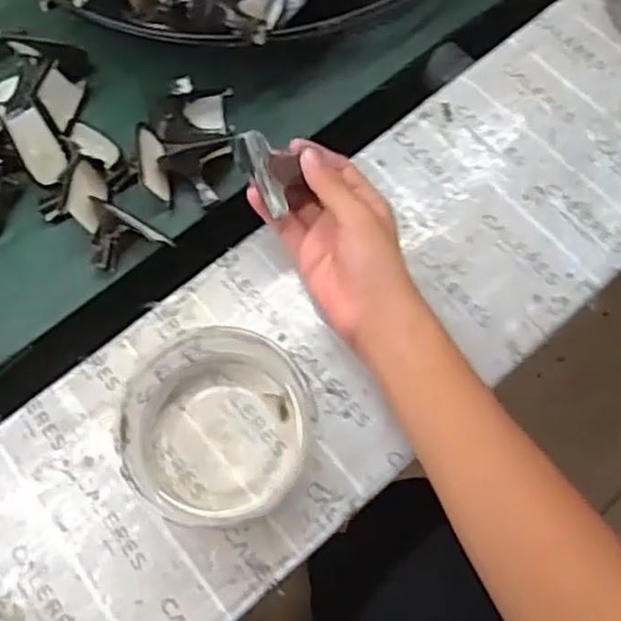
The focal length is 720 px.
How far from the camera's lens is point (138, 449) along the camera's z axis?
0.46 metres

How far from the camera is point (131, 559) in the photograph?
0.47 meters

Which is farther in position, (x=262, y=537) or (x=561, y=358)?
(x=561, y=358)

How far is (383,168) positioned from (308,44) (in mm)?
138

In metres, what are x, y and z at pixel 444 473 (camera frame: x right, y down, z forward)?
(0.079, 0.097, 0.438)

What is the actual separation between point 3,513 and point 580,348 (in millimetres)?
1140

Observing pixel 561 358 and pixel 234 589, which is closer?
pixel 234 589

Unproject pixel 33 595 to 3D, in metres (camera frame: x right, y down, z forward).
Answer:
(-0.174, 0.177, 0.459)

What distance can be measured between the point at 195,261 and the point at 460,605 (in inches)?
12.69

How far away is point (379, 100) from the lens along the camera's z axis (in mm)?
595

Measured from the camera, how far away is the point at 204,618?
0.46 meters

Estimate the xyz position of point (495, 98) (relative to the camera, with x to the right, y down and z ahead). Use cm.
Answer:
(15.0, -17.3, 58.2)

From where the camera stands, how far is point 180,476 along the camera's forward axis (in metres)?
0.48

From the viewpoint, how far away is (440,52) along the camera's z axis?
62.1 centimetres

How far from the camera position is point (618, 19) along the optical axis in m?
0.60

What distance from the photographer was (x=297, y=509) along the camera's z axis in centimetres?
47.8

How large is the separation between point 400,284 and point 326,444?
0.12 m

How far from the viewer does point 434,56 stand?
2.039 ft

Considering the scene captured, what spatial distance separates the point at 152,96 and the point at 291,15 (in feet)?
0.48

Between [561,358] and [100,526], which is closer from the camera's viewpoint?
[100,526]

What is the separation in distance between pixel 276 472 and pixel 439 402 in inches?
4.68
